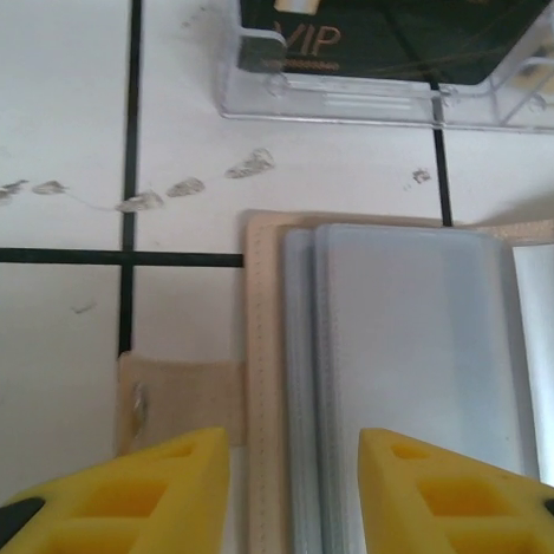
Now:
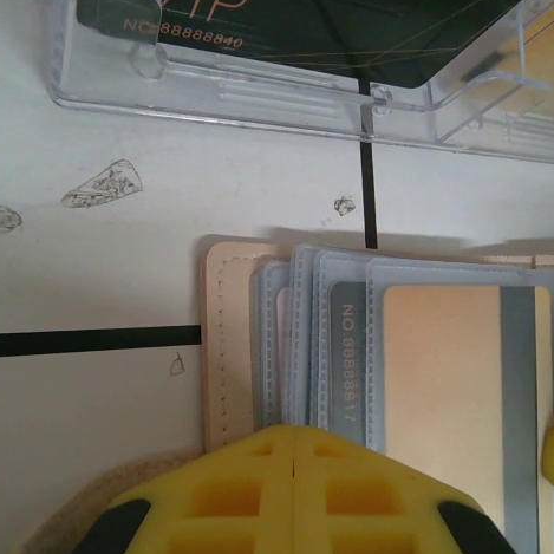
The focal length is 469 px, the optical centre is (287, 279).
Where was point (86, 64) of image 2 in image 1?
[239, 91]
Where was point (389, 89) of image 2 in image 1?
[455, 87]
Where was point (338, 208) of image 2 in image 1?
[416, 178]
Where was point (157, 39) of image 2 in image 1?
[282, 71]
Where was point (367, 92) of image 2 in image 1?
[436, 89]
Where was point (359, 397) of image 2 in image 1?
moved
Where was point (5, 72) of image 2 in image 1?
[194, 100]
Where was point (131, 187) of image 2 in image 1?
[267, 165]
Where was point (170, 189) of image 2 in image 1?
[293, 166]
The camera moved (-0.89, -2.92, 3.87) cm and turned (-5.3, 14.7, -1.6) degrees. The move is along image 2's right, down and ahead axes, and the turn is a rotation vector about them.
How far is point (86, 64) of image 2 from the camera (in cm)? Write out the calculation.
Match in image 1: (239, 91)
Lens distortion: small
Without the rotation = (239, 91) rotated by (5.3, -14.7, 1.6) degrees = (113, 21)
Disparity in y = 21 - 64 = -43 px
Pixels from centre = 21 - 279 = -258 px
Depth = (focal length * move down - pixels from centre * move ahead) / disparity = (469 * (-2.92) - (-258) * 3.87) / (-43) = (-1369.48 - (-998.46)) / (-43) = -371.02 / (-43) = 8.6 cm
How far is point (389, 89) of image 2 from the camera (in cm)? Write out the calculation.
Match in image 1: (455, 87)
Lens distortion: small
Without the rotation = (455, 87) rotated by (5.3, -14.7, 1.6) degrees = (338, 50)
Disparity in x = 338 - 389 = -51 px
Pixels from centre = 338 - 287 = 51 px
Depth = (focal length * move right - pixels from centre * move ahead) / disparity = (469 * (-0.89) - 51 * 3.87) / (-51) = (-417.41 - 197.37) / (-51) = -614.78 / (-51) = 12.1 cm
